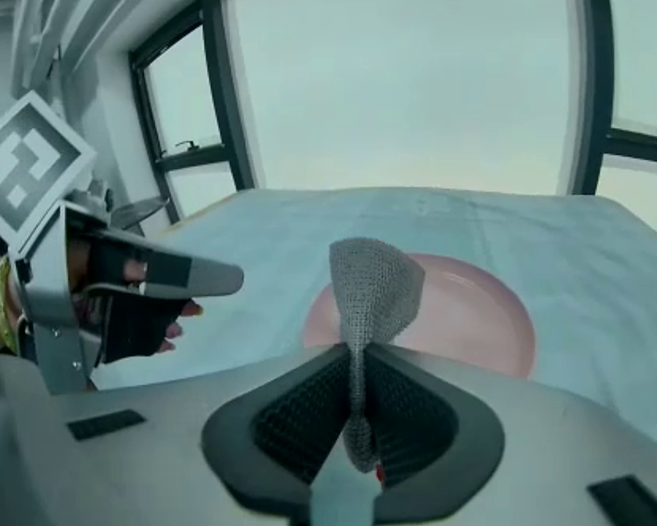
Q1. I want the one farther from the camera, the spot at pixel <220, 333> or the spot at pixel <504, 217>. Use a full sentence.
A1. Checking the spot at pixel <220, 333> against the spot at pixel <504, 217>, the farther from the camera turns out to be the spot at pixel <504, 217>.

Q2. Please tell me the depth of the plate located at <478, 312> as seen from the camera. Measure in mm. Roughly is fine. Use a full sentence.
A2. The plate located at <478, 312> has a depth from the camera of 261 millimeters.

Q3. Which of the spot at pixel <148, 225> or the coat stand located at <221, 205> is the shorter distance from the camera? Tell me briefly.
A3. I don't see any coat stand in this image.

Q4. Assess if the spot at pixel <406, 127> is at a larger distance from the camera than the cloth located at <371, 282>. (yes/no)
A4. yes

